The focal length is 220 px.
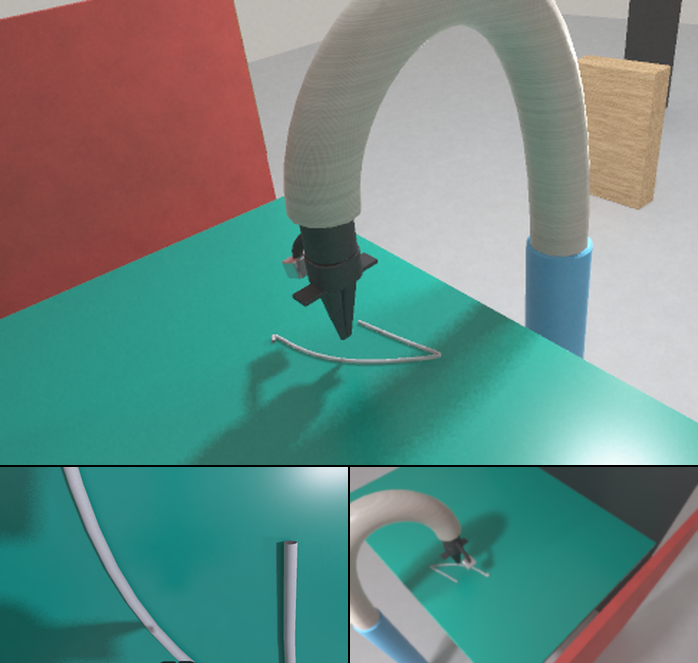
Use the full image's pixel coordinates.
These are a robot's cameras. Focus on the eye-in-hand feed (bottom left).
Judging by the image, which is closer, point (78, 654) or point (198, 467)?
point (198, 467)

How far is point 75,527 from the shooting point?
0.092 meters

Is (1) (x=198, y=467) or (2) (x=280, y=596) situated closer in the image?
(1) (x=198, y=467)

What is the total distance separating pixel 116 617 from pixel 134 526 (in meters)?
0.047

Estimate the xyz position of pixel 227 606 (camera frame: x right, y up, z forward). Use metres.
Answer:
(0.026, -0.020, 0.107)

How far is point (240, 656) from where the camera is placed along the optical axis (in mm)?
119

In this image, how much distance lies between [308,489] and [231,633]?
74 millimetres

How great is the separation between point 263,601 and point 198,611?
0.032 meters

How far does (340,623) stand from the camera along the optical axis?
0.111 metres

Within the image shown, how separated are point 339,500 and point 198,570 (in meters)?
0.064

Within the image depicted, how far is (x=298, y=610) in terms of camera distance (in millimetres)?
108

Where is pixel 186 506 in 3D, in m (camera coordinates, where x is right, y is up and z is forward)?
(0.005, 0.024, 0.089)

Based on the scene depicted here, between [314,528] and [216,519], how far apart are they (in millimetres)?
42

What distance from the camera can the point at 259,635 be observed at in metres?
0.114

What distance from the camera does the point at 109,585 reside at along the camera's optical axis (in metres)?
0.102

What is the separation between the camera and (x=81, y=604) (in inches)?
4.18

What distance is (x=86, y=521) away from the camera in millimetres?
86

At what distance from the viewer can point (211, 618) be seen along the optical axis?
4.31 inches

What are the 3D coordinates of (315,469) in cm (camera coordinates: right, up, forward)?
(5.5, 3.7, 8.4)

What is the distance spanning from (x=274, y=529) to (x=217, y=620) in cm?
5.1
